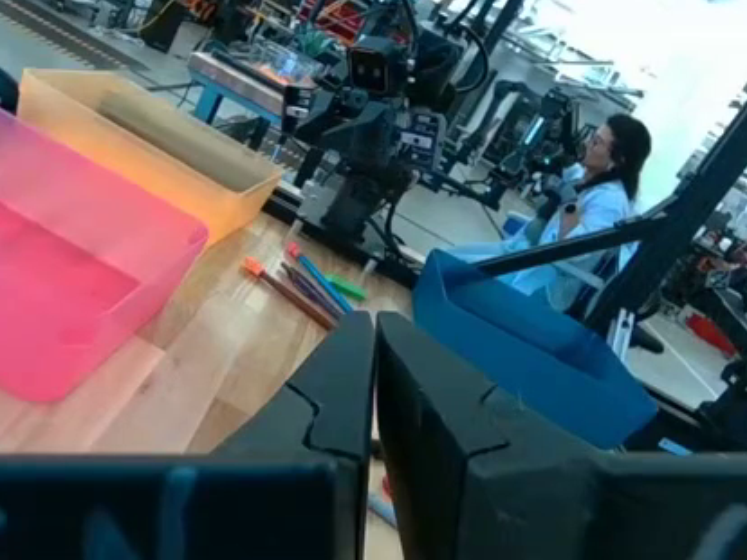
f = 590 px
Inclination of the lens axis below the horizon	19 degrees
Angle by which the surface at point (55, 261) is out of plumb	89 degrees
